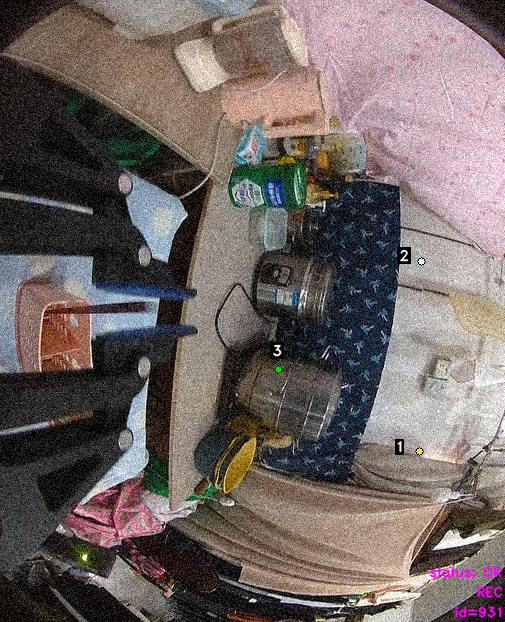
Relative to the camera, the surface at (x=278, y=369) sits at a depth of 28.6 inches.
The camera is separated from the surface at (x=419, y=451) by 34.1 inches.
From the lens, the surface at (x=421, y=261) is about 35.5 inches away.
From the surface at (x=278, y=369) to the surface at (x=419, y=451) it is 38.7 inches.
